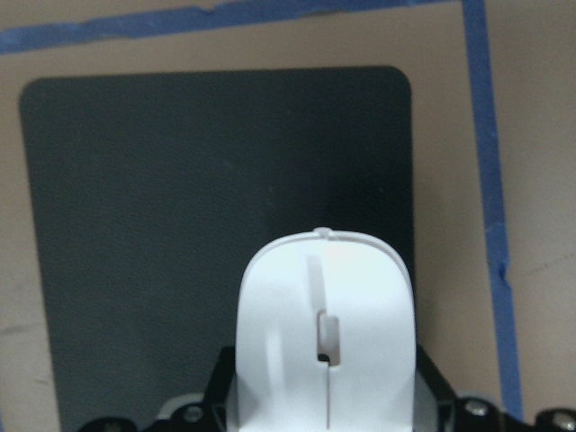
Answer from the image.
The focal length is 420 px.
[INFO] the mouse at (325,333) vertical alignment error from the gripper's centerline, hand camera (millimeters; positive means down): -25
